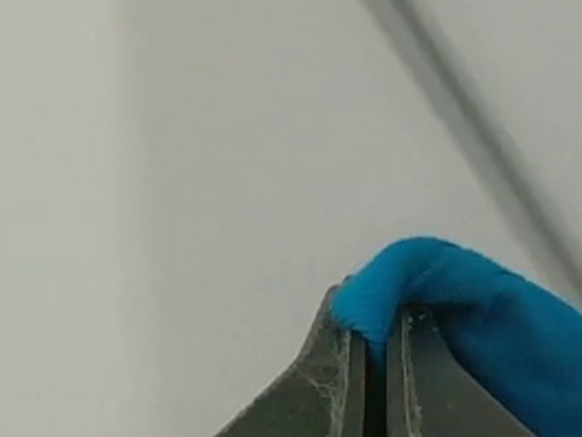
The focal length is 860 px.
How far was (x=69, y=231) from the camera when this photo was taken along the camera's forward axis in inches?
23.49

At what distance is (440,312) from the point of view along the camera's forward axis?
14.6 cm

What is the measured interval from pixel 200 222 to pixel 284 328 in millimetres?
103

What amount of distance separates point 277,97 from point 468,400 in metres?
0.51

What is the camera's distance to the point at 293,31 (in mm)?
583

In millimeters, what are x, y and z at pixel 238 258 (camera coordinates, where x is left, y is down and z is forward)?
(36, 28, 623)

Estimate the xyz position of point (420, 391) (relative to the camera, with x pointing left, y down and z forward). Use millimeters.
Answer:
(-15, 20, 96)

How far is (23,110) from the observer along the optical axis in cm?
56.9

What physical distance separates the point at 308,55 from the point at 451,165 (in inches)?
5.34

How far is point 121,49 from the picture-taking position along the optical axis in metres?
0.57

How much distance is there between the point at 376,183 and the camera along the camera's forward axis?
24.59 inches

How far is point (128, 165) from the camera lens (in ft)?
1.94

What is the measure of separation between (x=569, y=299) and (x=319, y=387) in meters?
0.61

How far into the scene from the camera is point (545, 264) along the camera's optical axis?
0.67 m

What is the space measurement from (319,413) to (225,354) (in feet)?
1.83

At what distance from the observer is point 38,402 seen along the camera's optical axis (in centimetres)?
62.8

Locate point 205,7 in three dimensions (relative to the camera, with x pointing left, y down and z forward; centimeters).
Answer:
(5.5, -13.9, 56.9)

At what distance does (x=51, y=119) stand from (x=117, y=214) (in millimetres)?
76
